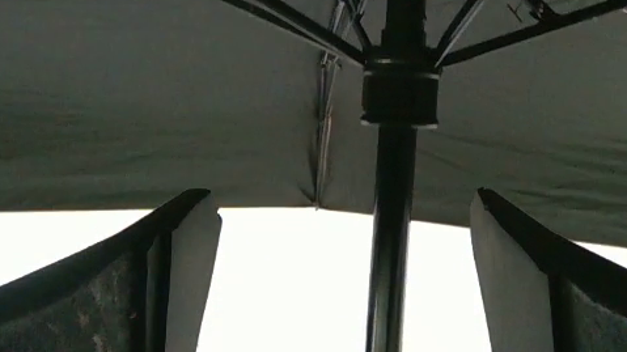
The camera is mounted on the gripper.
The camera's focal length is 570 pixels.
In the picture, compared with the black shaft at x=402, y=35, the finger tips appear lower.
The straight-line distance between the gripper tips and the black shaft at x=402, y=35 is 0.052 m.
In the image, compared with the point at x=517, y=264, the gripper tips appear higher.
